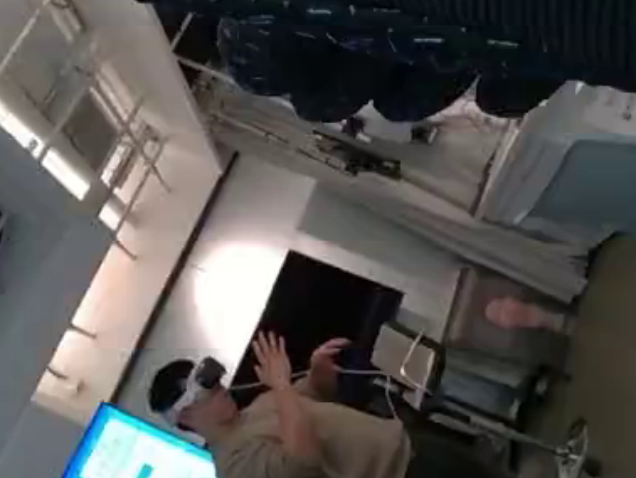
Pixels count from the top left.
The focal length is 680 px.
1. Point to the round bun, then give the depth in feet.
Not in this picture
2. Point to a person.
(333, 458)
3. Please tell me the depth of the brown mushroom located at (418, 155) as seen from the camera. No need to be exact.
No brown mushroom visible
